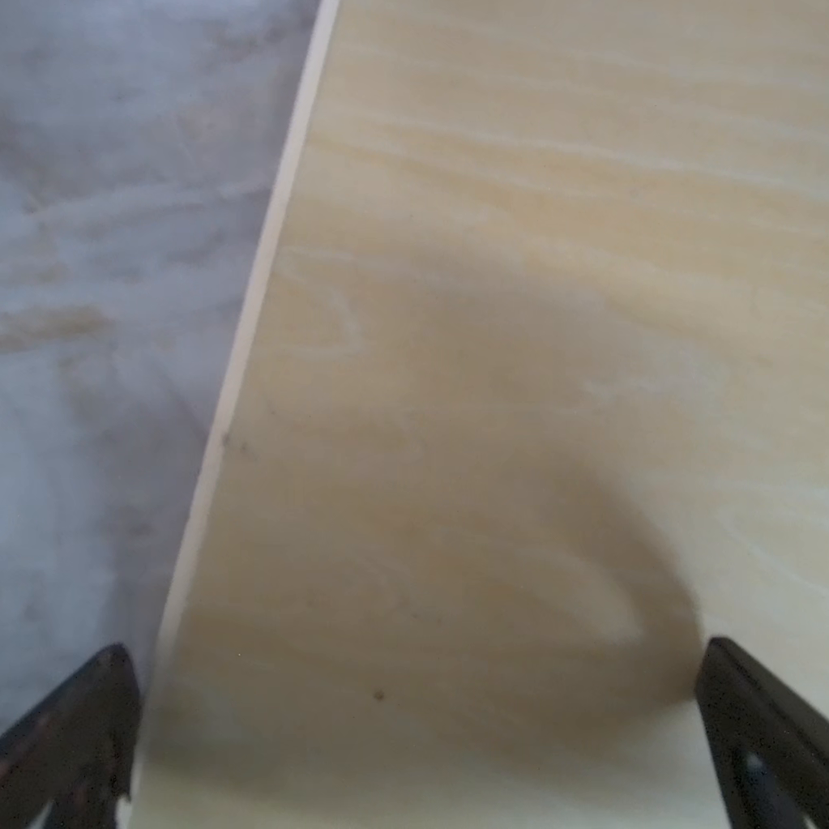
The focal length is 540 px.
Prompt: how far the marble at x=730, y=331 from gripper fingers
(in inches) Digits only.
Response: 3.1

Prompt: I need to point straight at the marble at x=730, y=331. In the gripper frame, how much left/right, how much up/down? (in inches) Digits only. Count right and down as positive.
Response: [2.2, -1.9]

